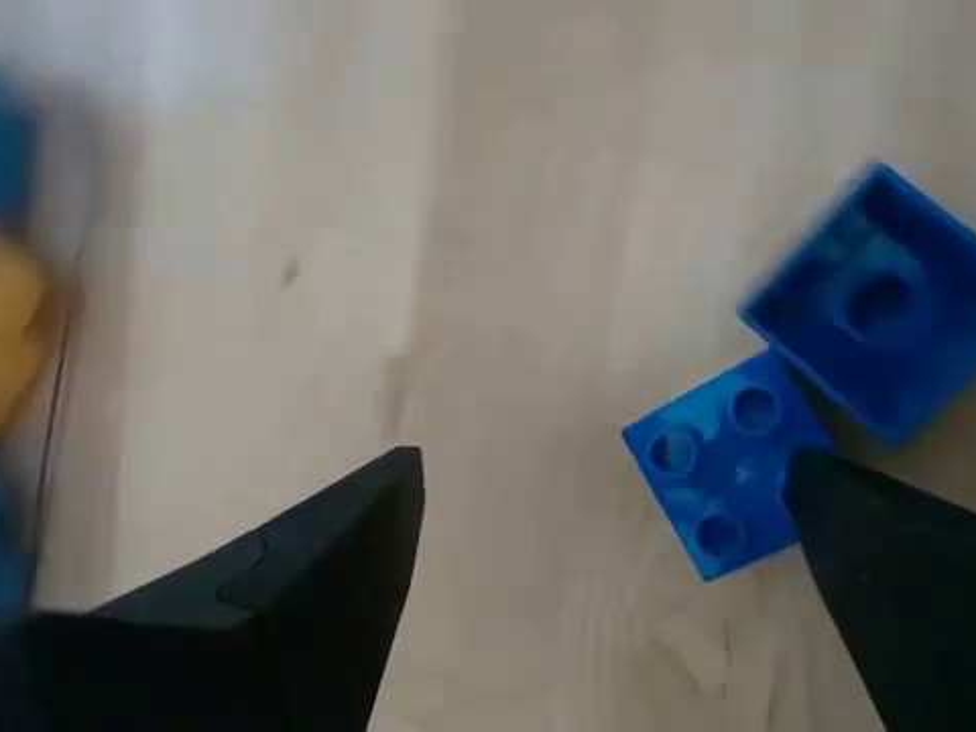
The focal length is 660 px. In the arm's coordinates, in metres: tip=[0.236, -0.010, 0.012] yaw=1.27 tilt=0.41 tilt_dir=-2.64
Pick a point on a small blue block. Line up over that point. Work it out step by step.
Small blue block: at (714, 444)
Spot straight below the gripper: (635, 457)
Gap right in the picture ≈ 0.017 m
Gap up in the picture ≈ 0.006 m
Picture right, in the arm's axes = (cos(yaw), sin(yaw)) = (cos(1.27), sin(1.27)) = (0.296, 0.955)
Picture up, in the arm's axes = (-sin(yaw), cos(yaw)) = (-0.955, 0.296)
Move = gap right * picture right + gap up * picture up = 0.017 * (0.296, 0.955) + 0.006 * (-0.955, 0.296) = (-0.001, 0.018) m
Target = tip + move = (0.236, -0.010) + (-0.001, 0.018) = (0.235, 0.008) m
Distance to move = sqrt((-0.001)^2 + 0.018^2) = 0.018 m
Lined up to begin with (within 0.02 m)? 0.018 < 0.02, so yes
